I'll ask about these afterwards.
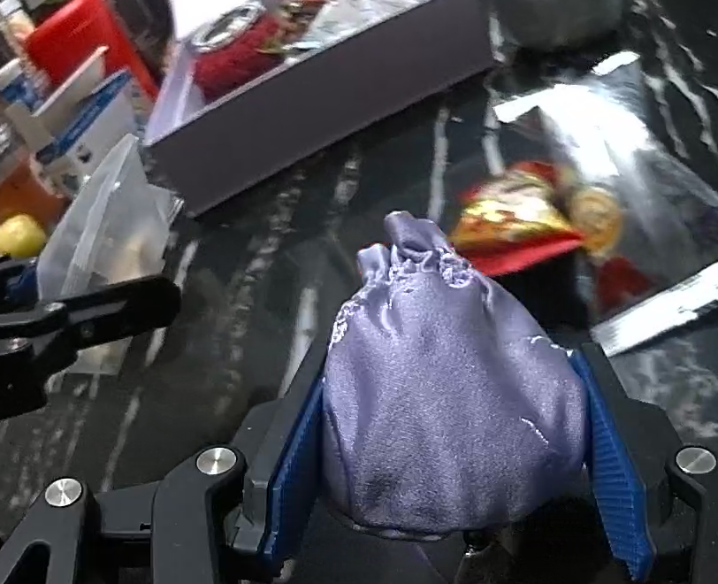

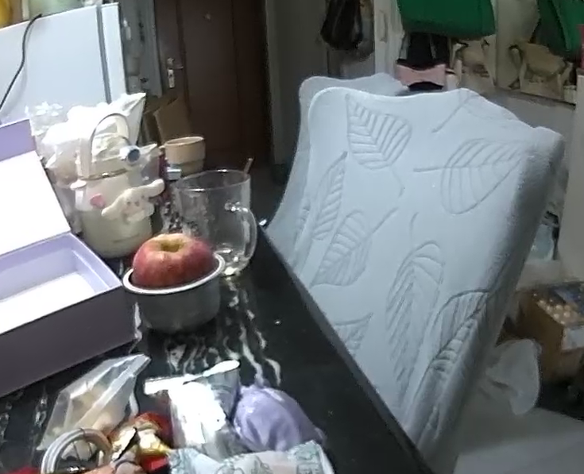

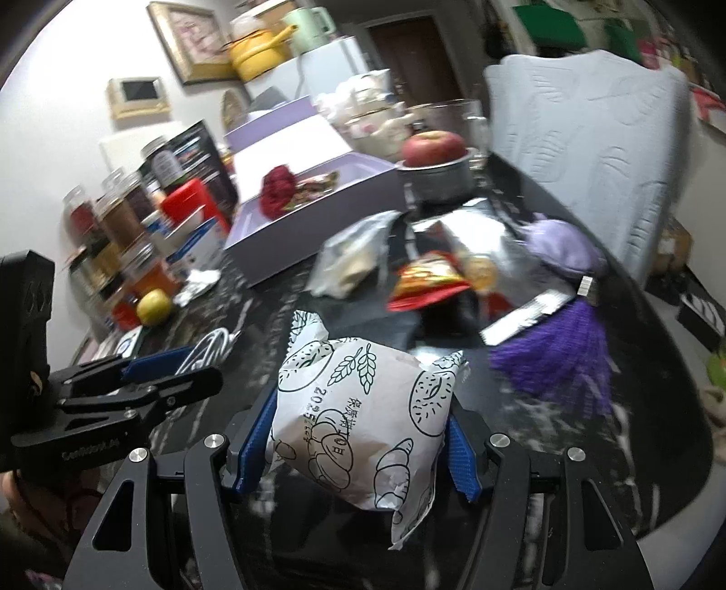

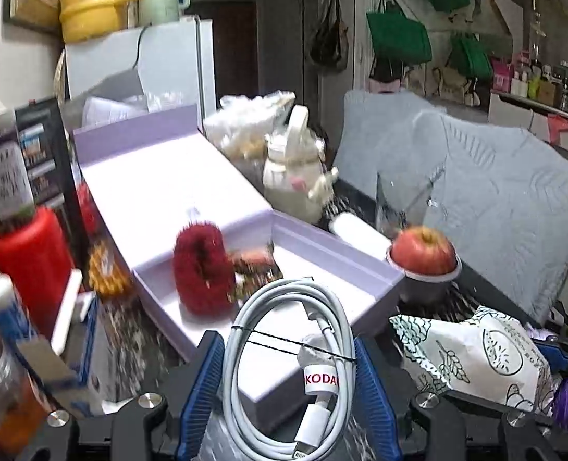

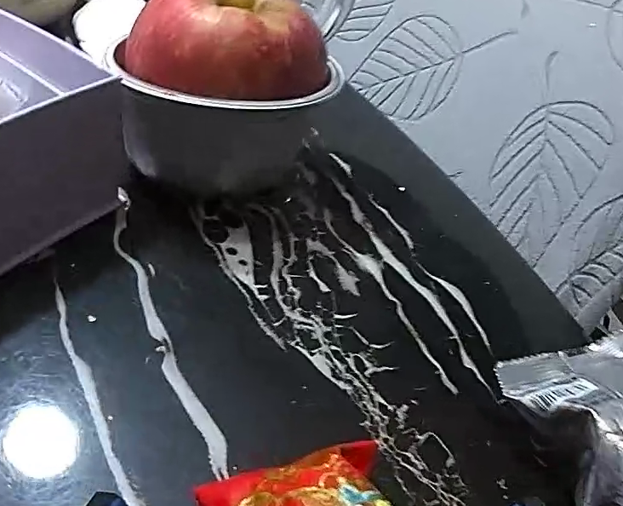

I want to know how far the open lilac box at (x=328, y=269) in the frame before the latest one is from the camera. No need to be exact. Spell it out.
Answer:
Forty-two centimetres
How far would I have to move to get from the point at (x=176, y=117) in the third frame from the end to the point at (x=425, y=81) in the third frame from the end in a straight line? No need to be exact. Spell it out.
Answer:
Three hundred forty-seven centimetres
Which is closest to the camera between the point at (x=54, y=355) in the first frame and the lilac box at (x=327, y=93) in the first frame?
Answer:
The point at (x=54, y=355) in the first frame
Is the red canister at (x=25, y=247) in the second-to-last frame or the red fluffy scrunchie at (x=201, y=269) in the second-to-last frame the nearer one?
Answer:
The red canister
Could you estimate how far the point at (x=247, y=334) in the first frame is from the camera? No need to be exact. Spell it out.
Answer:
Twenty-five centimetres
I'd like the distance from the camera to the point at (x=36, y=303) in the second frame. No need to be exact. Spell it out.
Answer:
Fifty-two centimetres
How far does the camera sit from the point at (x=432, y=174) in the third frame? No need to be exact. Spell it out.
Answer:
Twenty-six centimetres
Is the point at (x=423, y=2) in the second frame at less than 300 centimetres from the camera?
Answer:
Yes
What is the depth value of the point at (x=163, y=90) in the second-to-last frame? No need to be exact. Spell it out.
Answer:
Ninety-four centimetres
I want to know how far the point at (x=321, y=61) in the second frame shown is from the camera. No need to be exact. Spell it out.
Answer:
Three hundred twenty-eight centimetres
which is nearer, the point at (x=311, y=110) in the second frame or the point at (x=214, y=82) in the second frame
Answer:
The point at (x=311, y=110) in the second frame
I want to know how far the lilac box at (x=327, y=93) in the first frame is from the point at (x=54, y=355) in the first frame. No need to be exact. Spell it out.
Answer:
Twenty-two centimetres
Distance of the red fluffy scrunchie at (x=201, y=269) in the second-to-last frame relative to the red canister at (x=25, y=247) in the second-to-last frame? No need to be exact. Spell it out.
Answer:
Nineteen centimetres
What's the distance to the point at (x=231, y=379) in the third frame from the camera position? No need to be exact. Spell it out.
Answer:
Twenty-two centimetres
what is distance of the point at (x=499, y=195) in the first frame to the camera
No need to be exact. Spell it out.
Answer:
Eighteen centimetres
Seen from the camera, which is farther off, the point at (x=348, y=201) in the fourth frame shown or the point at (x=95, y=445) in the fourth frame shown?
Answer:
The point at (x=348, y=201) in the fourth frame shown
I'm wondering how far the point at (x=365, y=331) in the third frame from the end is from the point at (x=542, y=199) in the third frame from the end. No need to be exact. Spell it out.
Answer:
Twenty-five centimetres
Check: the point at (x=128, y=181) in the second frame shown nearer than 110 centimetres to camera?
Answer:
Yes
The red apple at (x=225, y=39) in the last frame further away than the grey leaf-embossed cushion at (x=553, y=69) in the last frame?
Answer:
No
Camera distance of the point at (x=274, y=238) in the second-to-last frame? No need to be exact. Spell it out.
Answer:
Forty-eight centimetres
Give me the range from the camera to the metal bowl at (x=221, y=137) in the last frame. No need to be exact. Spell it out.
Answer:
Eighteen centimetres
